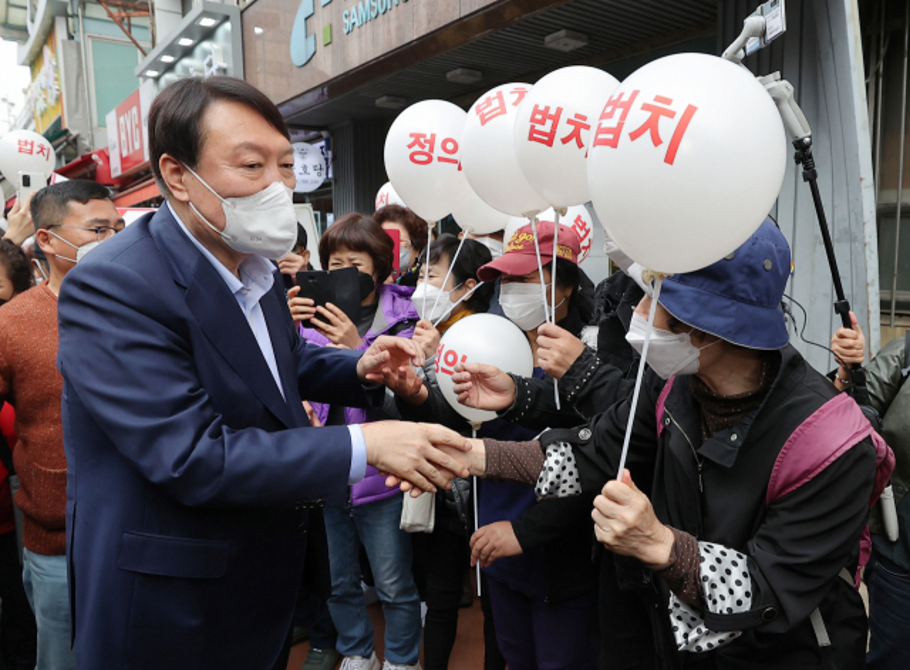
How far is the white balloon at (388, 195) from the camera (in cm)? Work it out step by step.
Edge pixels: (374, 205), (406, 205)
Real size ≈ 26.7 cm
Apparent size = 406 - 374 = 32 px
Focal length ≈ 630 px
Distance from the camera = focal length · real size / apparent size = 630 · 26.7 / 32 = 525.7 cm
